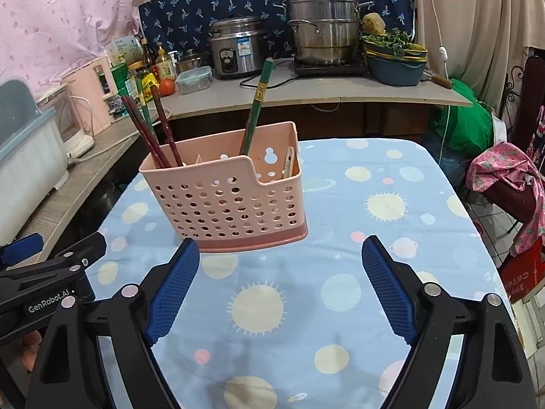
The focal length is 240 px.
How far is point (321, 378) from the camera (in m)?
0.174
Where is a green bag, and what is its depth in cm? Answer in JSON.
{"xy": [470, 126], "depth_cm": 73.0}
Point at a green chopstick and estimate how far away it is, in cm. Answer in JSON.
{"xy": [269, 64], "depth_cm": 18.9}
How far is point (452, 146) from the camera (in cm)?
80.7
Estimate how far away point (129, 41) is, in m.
0.946
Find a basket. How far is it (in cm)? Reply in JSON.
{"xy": [228, 201], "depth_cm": 27.0}
